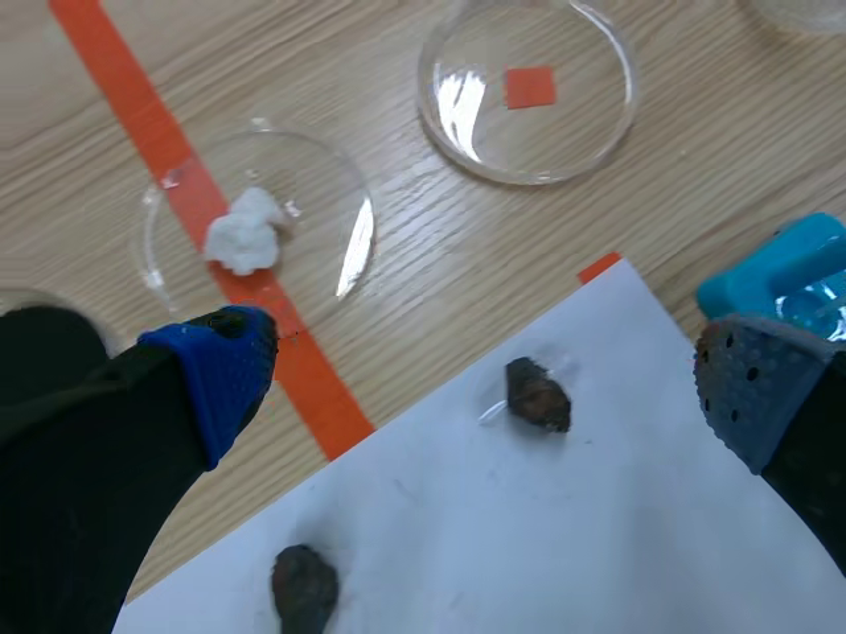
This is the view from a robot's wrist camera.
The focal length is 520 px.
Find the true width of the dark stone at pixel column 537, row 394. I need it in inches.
0.8 inches
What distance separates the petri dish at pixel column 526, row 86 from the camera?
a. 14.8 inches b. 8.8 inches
b
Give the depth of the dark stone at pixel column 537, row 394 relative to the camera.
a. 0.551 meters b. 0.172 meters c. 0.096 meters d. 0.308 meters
b
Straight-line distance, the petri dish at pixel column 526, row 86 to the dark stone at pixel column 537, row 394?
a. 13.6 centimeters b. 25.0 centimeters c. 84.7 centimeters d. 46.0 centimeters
a
